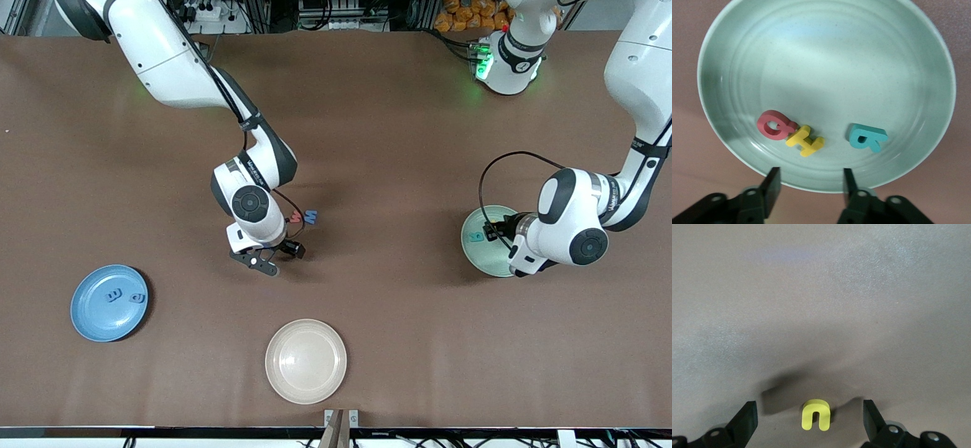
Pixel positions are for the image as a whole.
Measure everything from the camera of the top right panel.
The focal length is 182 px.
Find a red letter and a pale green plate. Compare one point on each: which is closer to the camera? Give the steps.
Red letter: pixel (772, 125), depth: about 18.4 cm
Pale green plate: pixel (826, 51), depth: about 13.9 cm
Comparison: 13.9 < 18.4
Answer: pale green plate
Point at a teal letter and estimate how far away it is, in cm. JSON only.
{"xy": [867, 136], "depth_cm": 17.2}
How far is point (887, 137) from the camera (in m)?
0.171
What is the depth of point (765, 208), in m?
0.119
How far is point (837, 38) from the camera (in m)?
0.132
